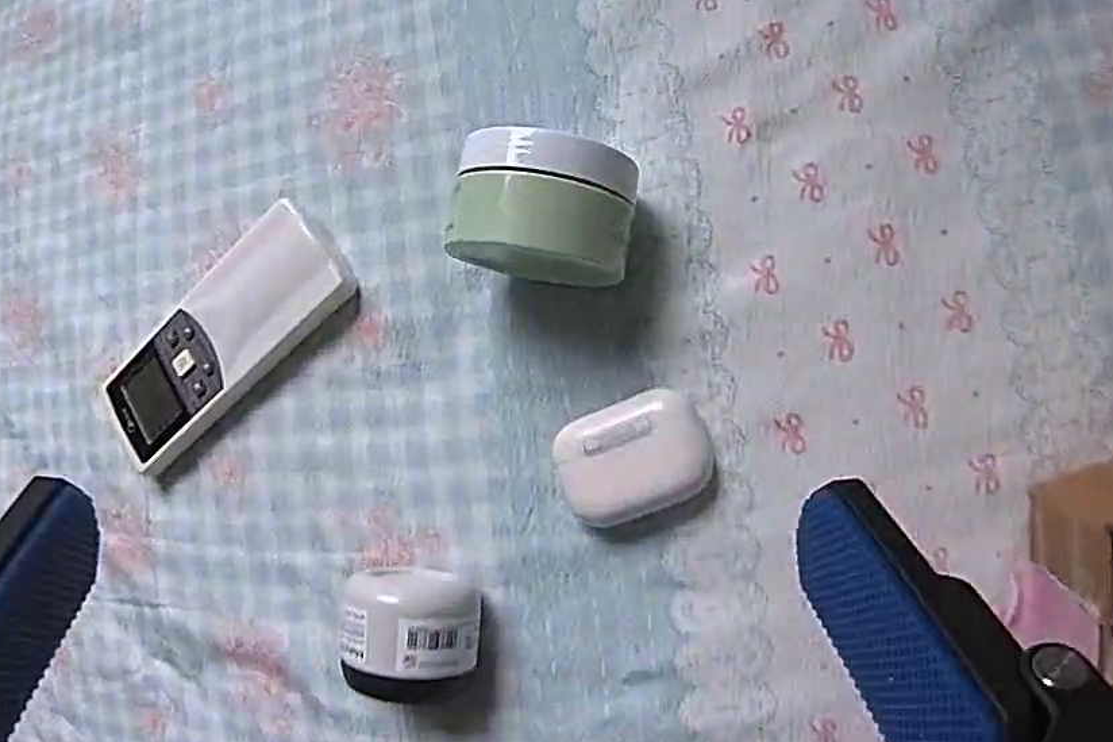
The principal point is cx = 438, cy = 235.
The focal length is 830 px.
Please provide the camera-relative position of the white remote as an (x, y, z) triple in millimeters, using the convention x right, y up, z backward.
=> (-98, -48, -379)
